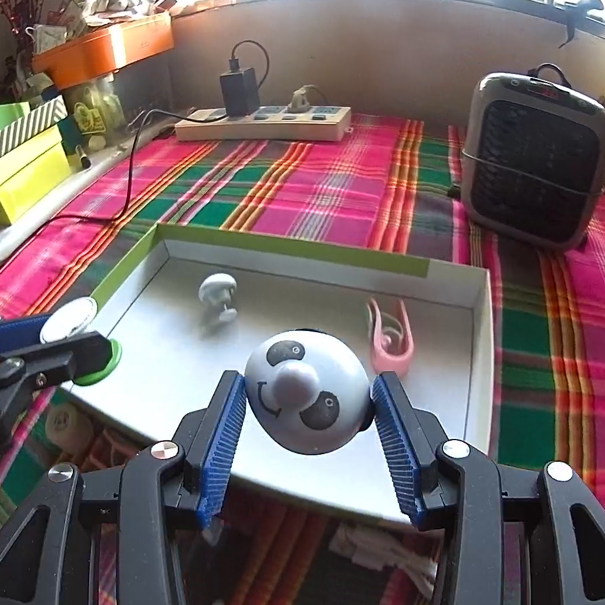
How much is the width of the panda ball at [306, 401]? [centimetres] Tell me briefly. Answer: Close to 4 centimetres.
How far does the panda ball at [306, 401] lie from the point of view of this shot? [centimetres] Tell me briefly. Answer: 11 centimetres from the camera.
